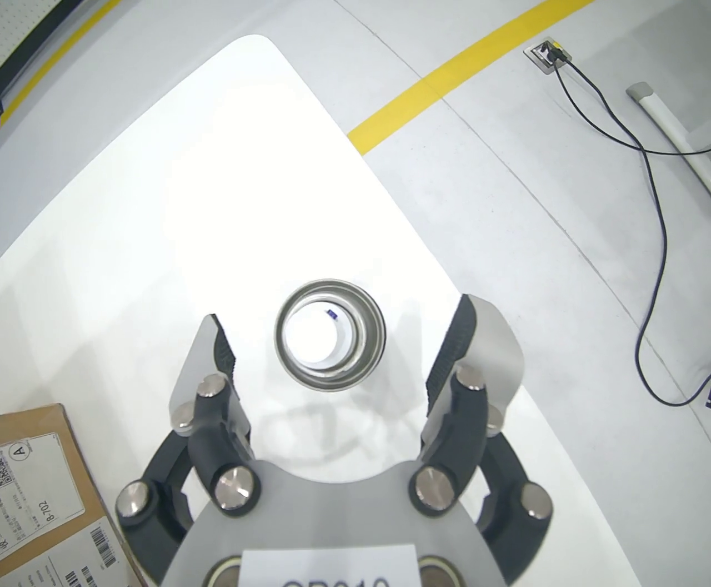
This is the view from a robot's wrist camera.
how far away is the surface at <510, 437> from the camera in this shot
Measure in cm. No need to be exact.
17cm
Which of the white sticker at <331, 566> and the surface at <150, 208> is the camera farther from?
The surface at <150, 208>
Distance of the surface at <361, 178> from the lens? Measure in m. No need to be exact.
0.20m
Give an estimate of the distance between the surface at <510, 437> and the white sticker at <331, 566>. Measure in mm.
171mm
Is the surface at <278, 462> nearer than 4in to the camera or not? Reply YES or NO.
NO
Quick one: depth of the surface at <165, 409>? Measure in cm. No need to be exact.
21cm
